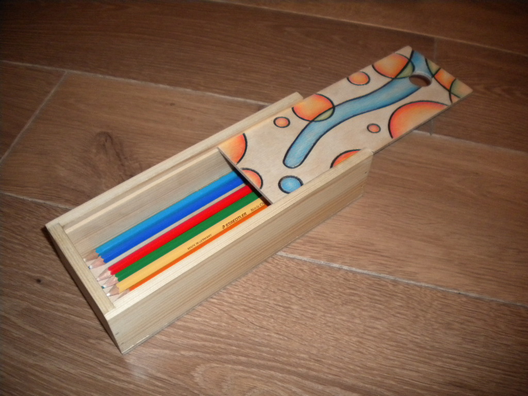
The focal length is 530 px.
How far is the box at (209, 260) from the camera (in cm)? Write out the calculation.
Edges: (102, 326), (372, 154)
Actual size ≈ 22.8 cm
Apparent size = √((372 − 102)² + (326 − 154)²) = 320 px
Distance from the camera = focal length × actual size / apparent size = 530 × 22.8 / 320 = 37.8 cm
